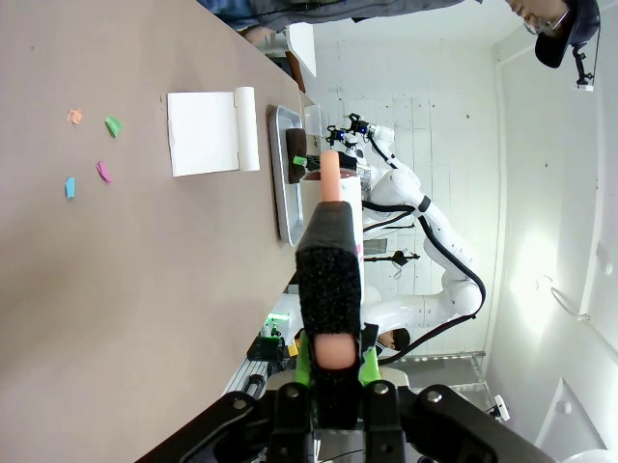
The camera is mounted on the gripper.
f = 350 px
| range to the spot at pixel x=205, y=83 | 47 centimeters |
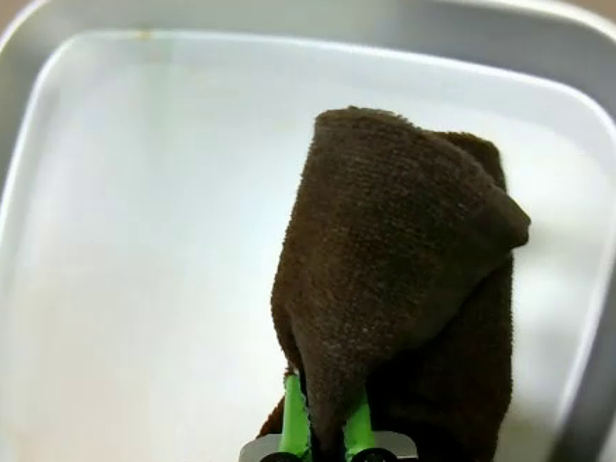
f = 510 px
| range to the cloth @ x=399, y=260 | 12 centimeters |
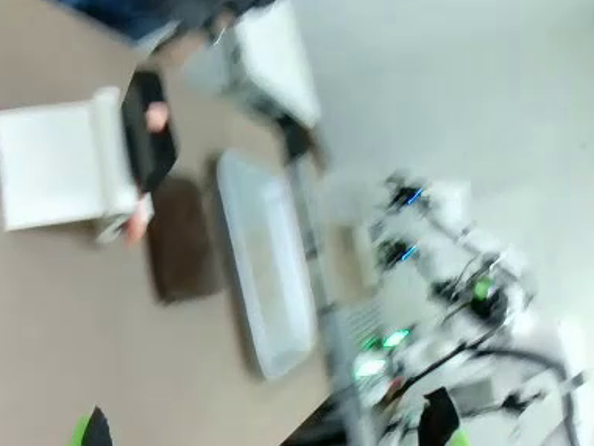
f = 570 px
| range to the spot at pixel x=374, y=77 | 403 centimeters |
